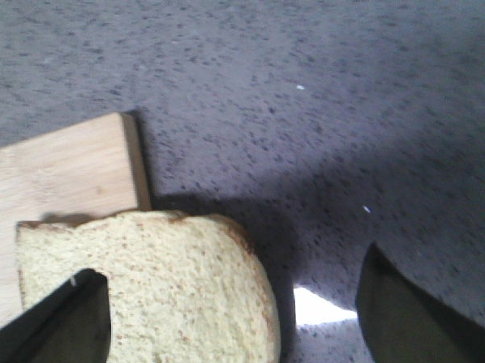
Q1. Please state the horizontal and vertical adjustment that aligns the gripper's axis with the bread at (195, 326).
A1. Left 0.02 m / down 0.06 m.

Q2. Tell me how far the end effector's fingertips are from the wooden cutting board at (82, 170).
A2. Approximately 0.16 m.

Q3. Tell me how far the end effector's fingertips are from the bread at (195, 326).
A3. Approximately 0.09 m.

